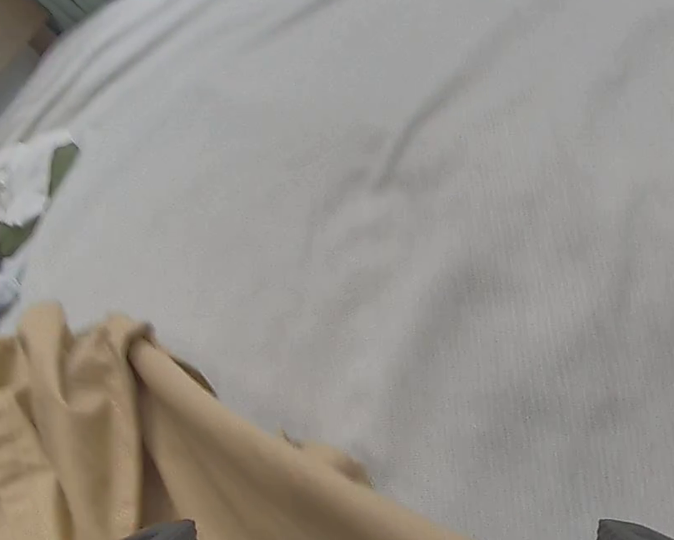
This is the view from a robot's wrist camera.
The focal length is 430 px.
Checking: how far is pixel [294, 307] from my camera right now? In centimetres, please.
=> Approximately 25.0 centimetres.
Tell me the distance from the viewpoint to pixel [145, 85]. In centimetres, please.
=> Approximately 54.9 centimetres.
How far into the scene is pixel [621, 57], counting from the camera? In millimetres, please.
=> Approximately 242 millimetres.
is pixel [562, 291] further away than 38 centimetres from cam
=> No.
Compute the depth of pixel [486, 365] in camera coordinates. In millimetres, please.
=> Approximately 181 millimetres.
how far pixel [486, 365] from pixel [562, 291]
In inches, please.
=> Approximately 2.0 inches.
